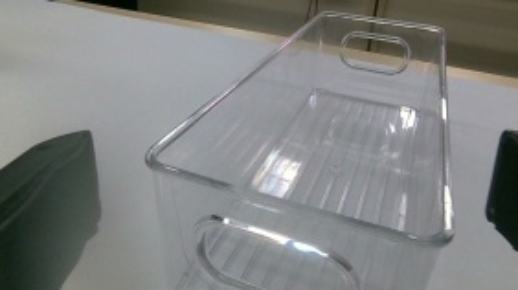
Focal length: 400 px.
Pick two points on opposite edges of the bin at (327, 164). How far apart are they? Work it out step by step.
Actual span ~ 10.1 cm
Edge pixels: (153, 174), (449, 174)
Span in pixels = 449 - 153 = 296 px
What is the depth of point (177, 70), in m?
0.397
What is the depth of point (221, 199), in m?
0.131
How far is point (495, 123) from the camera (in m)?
0.328
